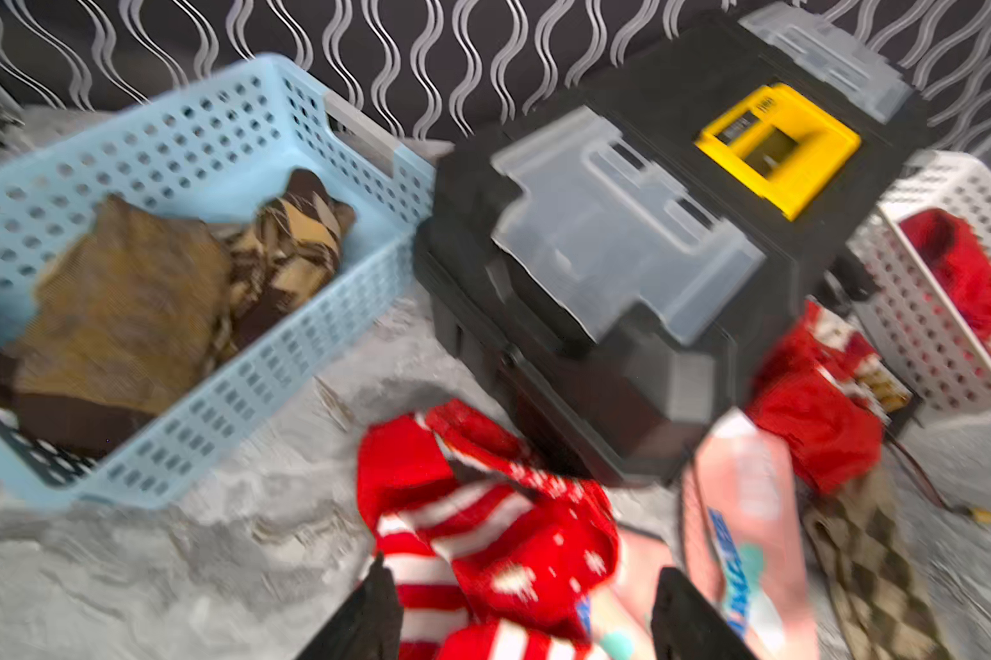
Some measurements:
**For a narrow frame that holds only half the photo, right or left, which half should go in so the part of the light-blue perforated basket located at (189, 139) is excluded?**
right

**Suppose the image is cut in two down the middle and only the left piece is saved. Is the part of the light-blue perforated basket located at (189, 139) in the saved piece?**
yes

